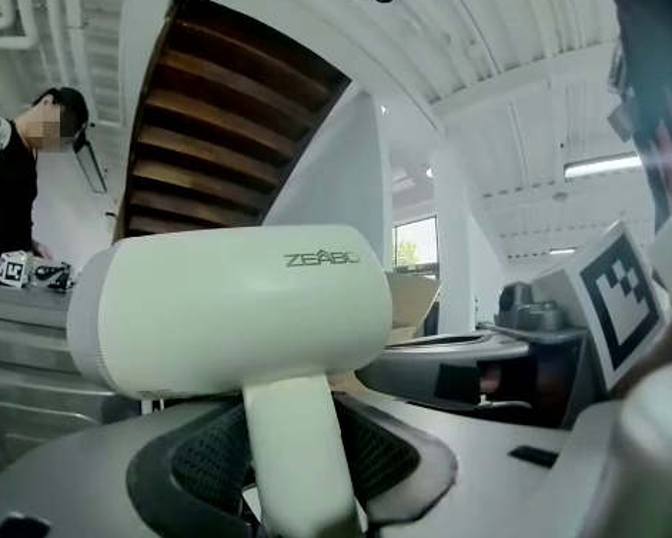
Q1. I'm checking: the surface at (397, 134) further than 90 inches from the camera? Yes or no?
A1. No

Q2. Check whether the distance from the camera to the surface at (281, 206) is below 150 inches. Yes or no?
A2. Yes

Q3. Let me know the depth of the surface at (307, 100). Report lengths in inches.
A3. ~55.6 inches

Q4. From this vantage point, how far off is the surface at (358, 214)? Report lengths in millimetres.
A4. ~1312 millimetres

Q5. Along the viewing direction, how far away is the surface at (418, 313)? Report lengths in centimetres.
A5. ~82.3 centimetres

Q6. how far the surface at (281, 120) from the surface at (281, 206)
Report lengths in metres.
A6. ~0.831 metres

